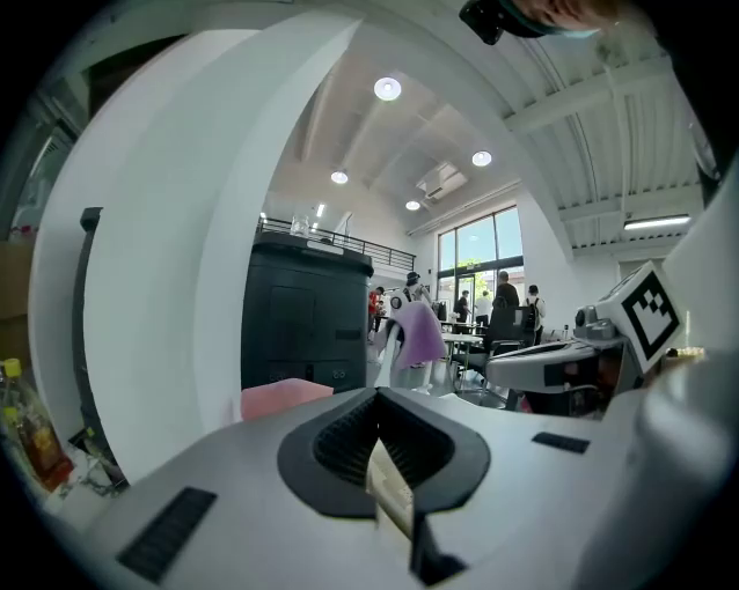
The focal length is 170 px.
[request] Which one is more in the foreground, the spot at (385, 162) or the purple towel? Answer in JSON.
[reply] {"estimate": "purple towel"}
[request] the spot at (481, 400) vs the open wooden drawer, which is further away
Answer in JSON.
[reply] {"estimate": null}
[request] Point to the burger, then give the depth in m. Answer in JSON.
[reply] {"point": null, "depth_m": null}
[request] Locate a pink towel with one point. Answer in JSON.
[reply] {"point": [284, 397]}
